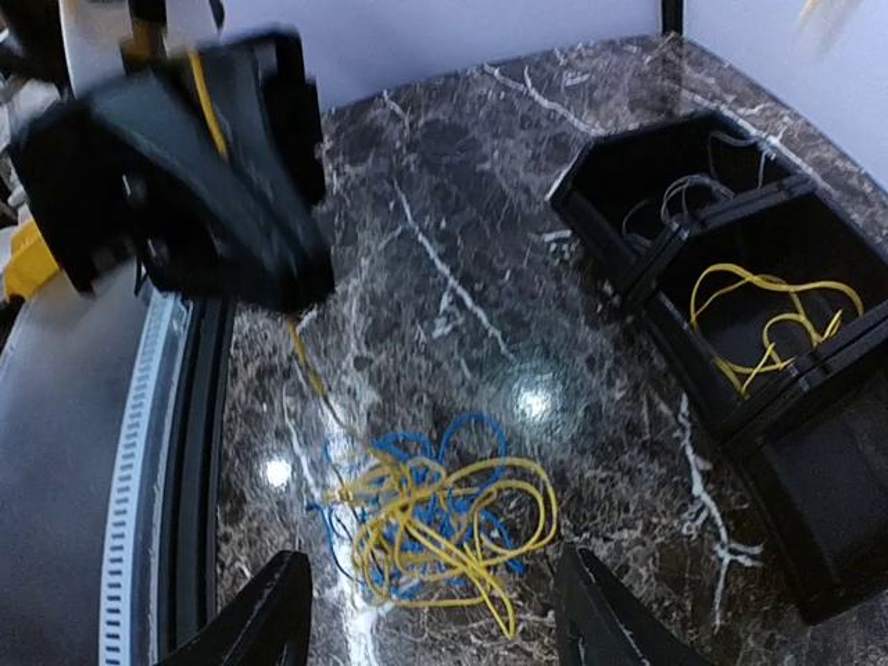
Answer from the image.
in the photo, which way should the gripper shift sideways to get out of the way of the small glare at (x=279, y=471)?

right

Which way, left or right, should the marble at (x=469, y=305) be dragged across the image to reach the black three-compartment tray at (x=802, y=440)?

right

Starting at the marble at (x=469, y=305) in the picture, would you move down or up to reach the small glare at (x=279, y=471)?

down

